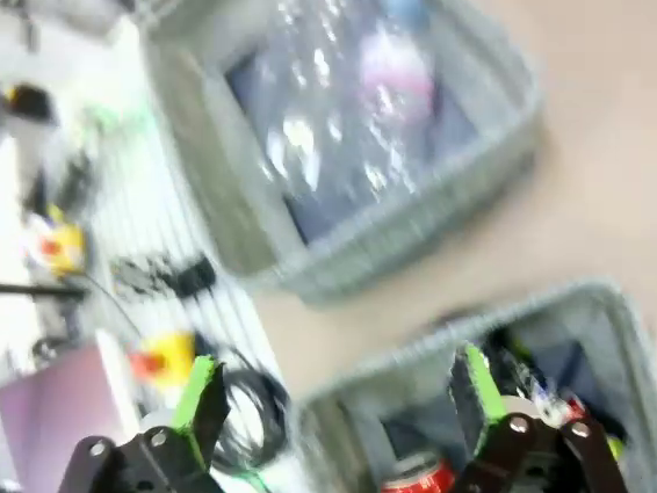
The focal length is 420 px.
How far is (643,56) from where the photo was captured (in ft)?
0.80

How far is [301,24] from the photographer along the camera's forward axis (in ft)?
1.20

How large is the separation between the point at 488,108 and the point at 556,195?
0.264 ft

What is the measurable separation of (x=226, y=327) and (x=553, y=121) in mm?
479

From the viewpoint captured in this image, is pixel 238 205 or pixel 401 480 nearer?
pixel 401 480

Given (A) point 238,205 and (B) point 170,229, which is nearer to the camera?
(A) point 238,205

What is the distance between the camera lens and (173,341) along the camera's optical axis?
55.2 cm

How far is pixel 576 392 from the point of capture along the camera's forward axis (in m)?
0.25

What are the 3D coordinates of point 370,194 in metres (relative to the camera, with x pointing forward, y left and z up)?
(0.327, -0.033, 0.041)

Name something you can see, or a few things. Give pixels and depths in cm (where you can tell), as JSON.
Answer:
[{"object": "red can", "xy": [418, 484], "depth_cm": 24.7}, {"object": "basket", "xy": [604, 309]}]

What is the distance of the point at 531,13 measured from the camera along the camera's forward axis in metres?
0.29

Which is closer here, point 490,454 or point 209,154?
point 490,454

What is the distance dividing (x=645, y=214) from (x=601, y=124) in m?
0.07

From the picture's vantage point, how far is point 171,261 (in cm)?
63.2

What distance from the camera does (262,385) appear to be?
52.3cm

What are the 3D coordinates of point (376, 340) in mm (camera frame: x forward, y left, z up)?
(332, -39, -75)

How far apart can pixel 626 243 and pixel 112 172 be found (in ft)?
2.62

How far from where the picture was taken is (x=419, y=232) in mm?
261
